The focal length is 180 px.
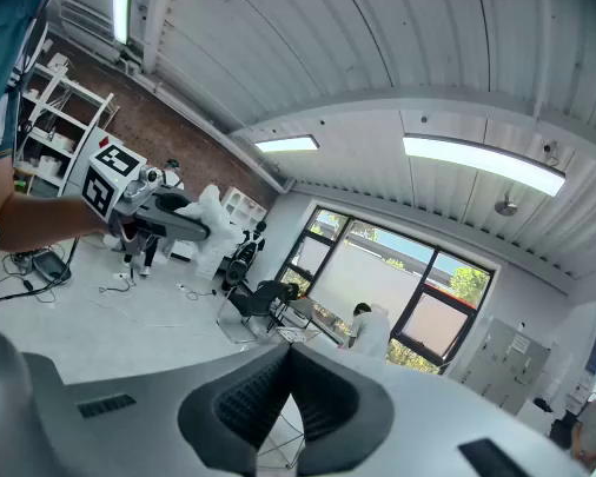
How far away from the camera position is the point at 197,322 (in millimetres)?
2165

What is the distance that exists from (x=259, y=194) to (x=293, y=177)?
3.475 ft

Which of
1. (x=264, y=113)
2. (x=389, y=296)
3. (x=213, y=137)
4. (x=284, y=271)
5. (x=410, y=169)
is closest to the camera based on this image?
(x=410, y=169)

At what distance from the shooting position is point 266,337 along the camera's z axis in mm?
2817

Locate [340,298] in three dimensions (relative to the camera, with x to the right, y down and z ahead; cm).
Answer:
(90.5, 124.5, 354.6)

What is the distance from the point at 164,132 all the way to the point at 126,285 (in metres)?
3.124

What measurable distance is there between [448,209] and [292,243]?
341.4 cm

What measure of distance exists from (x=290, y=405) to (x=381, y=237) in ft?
11.002

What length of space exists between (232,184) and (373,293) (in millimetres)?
4110

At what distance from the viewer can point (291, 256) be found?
15.195 ft

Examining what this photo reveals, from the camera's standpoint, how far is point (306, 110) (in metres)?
1.939

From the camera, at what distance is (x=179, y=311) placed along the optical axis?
2.134 metres

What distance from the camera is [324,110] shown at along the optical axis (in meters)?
1.802

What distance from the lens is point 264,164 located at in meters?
4.432

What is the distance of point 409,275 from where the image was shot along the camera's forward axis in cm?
301.6

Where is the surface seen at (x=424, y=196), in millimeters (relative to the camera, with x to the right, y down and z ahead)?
(2001, -692, 2495)

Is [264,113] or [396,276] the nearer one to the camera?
[264,113]

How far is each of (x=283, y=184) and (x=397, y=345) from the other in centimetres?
475.9

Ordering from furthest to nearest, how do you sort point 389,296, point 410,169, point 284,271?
point 284,271, point 389,296, point 410,169

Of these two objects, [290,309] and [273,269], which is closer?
[290,309]

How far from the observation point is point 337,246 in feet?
13.280

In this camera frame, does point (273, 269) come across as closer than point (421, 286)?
No

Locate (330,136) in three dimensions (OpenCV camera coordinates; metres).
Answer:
(0.493, -1.541, 2.491)
